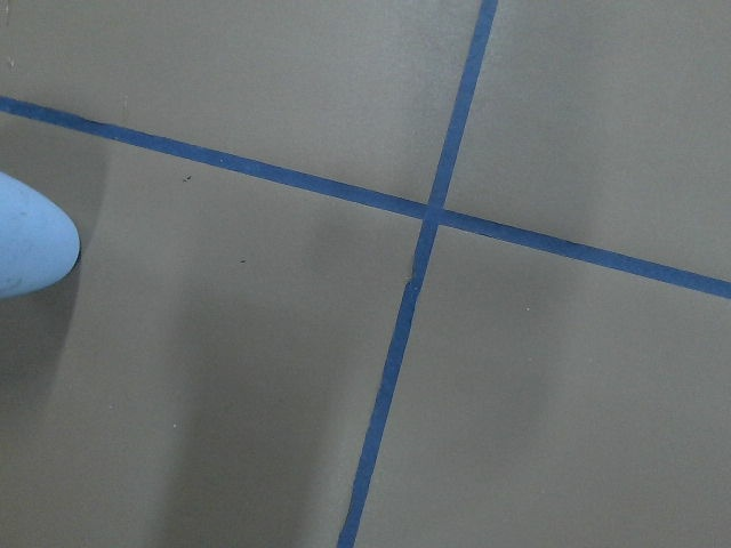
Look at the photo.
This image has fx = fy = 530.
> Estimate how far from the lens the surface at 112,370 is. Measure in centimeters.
~33.8 centimeters
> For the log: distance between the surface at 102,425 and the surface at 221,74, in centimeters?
~23.9 centimeters
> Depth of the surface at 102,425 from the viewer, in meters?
~0.336 meters
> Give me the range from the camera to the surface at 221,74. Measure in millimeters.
~346 millimeters
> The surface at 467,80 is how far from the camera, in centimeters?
~34.1 centimeters
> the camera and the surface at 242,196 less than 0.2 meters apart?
Nope
